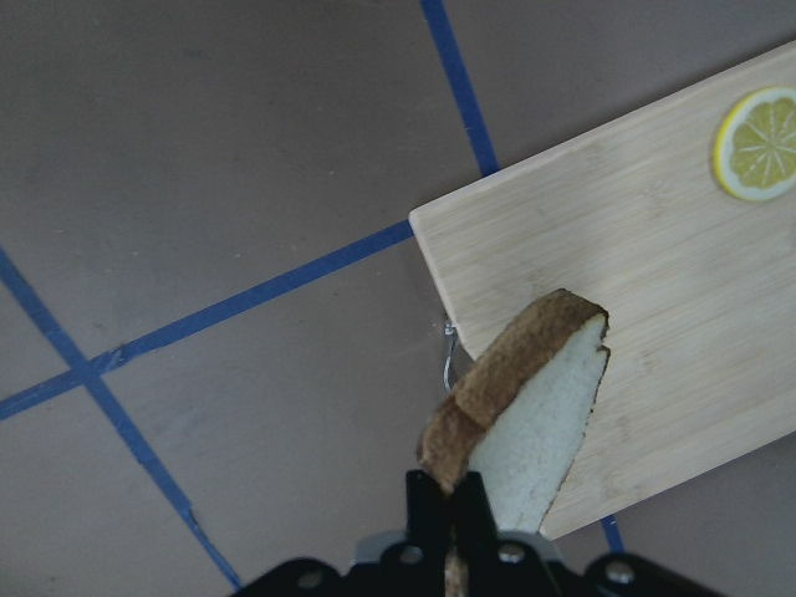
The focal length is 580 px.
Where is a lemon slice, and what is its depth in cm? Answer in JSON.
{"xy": [755, 142], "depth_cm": 29.5}
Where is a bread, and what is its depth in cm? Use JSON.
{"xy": [513, 419], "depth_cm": 15.0}
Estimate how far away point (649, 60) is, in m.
0.289
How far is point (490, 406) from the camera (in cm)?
14.7
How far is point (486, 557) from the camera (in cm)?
11.3
